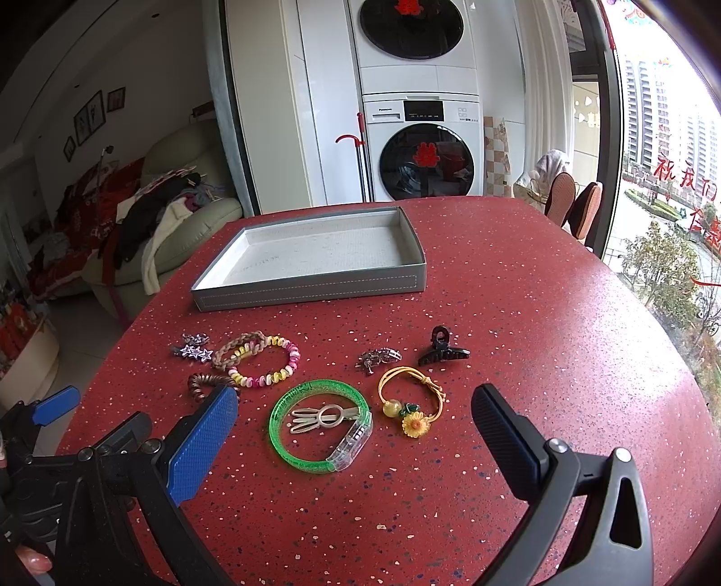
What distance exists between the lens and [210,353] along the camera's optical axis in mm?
264

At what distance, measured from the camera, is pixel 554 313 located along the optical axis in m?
0.249

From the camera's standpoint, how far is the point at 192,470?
65mm

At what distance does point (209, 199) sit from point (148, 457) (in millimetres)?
1382

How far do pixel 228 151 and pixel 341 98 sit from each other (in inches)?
24.33

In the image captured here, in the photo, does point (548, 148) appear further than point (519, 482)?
Yes

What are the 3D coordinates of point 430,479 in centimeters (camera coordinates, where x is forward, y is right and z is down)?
(15.0, 5.0, 11.1)

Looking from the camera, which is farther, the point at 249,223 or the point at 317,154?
the point at 317,154

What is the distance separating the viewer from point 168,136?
127.8cm

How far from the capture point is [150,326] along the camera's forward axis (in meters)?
0.331

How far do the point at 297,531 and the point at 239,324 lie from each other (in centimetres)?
23.2

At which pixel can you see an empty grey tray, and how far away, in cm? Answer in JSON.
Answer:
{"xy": [311, 290], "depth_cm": 30.9}

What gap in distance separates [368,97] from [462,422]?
4.615 feet

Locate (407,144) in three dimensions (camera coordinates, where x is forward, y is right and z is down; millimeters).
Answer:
(1188, 269, -810)

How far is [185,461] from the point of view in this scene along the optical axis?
6.3 cm

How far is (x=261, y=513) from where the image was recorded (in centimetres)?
13.9

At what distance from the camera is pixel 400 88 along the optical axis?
3.303 feet

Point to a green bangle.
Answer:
[315, 426]

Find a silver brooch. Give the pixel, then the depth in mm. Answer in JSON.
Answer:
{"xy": [378, 358], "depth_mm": 229}

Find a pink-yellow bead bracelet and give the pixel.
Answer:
(266, 365)

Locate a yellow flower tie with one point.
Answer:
[412,405]

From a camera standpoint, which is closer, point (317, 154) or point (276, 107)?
point (276, 107)

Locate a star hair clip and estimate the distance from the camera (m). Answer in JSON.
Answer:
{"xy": [194, 352], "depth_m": 0.263}
